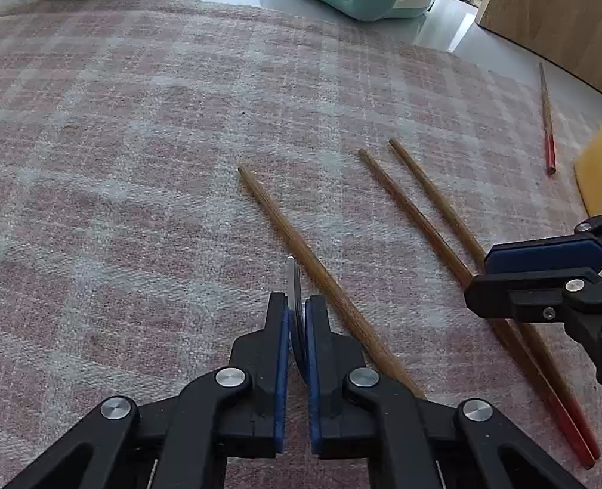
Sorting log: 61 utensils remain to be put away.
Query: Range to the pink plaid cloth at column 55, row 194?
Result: I'd say 13.8 cm.
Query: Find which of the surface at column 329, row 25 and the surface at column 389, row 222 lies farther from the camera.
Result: The surface at column 329, row 25 sits farther back.
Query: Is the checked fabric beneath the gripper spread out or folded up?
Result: Spread out
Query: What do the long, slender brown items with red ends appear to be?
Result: Chopsticks
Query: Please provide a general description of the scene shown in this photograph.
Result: A black and blue gripper is positioned over a surface covered with a pinkish checked cloth. Several slender brown sticks, some with red ends, lie on the cloth, and another dark mechanical jaw is visible at the right. Parts of a teal object, a yellow object and a wooden-looking surface appear near the edges.
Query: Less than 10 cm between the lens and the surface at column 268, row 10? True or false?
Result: false
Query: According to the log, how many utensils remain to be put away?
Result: 61 utensils
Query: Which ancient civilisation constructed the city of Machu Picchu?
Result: Machu Picchu was constructed by the Inca civilisation.
